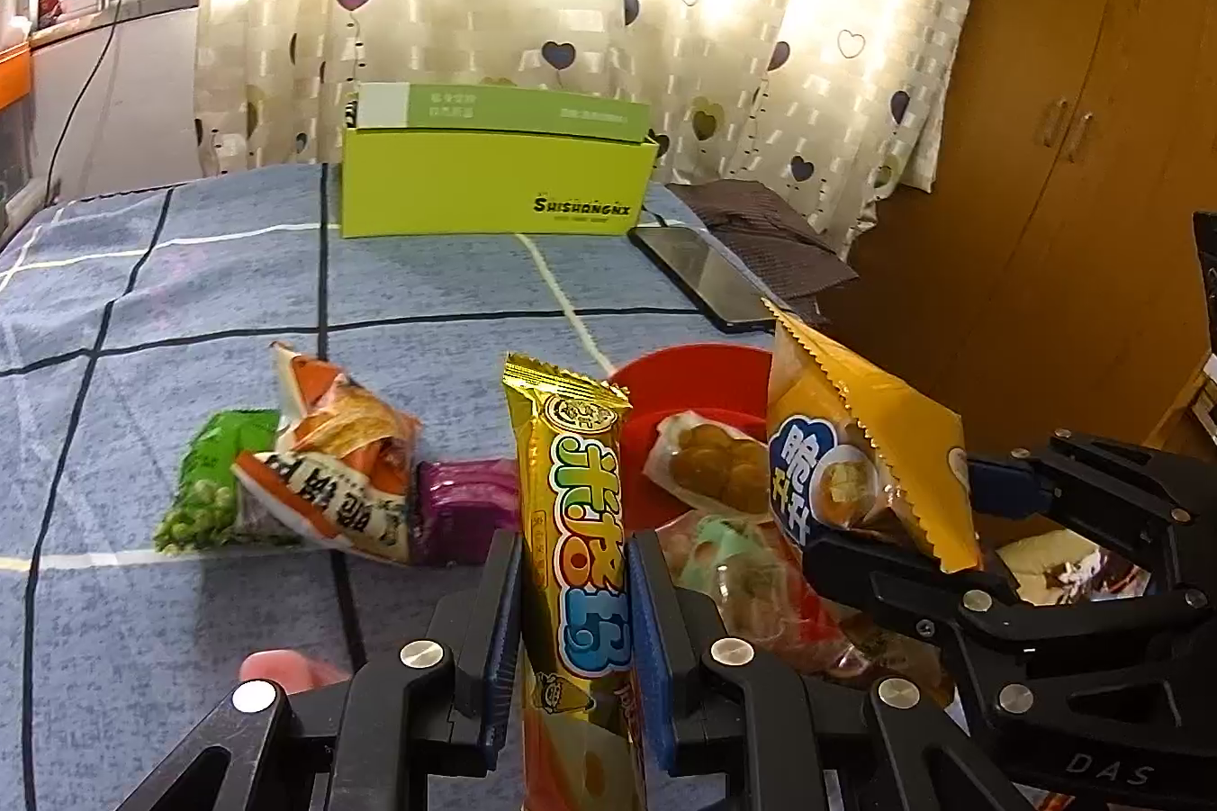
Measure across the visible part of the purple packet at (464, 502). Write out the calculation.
Real span ≈ 4.4 cm
Edge pixels: (464, 461), (466, 564)
Span in the image = √((466 − 464)² + (564 − 461)²) = 103 px
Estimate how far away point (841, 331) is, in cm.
109.3
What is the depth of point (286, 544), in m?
0.21
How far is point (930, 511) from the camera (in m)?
0.10
